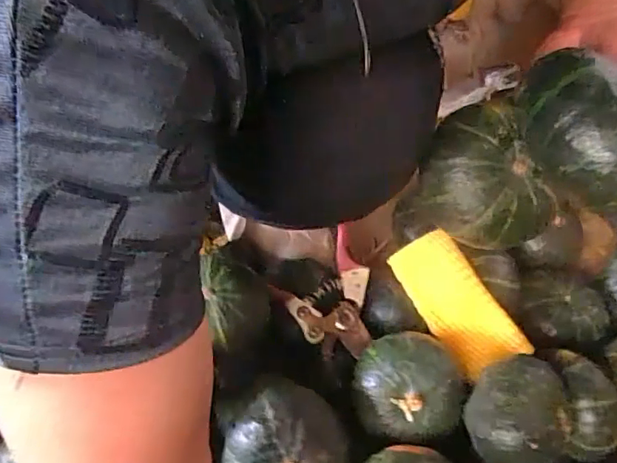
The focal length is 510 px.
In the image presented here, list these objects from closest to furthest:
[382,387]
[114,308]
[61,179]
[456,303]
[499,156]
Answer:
1. [61,179]
2. [114,308]
3. [499,156]
4. [382,387]
5. [456,303]

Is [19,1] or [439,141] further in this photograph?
[439,141]

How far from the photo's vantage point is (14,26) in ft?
0.399

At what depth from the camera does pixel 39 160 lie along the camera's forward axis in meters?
0.141

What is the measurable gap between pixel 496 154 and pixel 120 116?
24.7 cm

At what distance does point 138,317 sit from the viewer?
18.9 cm

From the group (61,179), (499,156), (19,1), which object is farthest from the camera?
(499,156)

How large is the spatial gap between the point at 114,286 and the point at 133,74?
0.074m

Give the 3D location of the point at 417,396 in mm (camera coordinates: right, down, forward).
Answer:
(86, 130, 404)

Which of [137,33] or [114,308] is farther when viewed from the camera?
[114,308]

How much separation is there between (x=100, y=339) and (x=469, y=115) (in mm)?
255

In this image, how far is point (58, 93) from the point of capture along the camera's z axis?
13.4cm

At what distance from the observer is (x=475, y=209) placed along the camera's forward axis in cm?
32.5

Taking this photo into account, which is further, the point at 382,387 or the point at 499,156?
the point at 382,387

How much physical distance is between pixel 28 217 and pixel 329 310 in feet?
1.228

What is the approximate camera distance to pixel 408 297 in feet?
1.610

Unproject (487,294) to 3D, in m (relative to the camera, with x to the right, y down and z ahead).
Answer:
(0.166, 0.058, 0.473)

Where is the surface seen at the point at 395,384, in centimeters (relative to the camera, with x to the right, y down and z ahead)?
(7.0, 12.3, 41.0)

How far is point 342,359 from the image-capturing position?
0.478m

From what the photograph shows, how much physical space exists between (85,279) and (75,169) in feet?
0.133

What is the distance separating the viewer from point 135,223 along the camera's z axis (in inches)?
6.68

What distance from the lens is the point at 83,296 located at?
0.559 feet

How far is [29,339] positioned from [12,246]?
1.48 inches
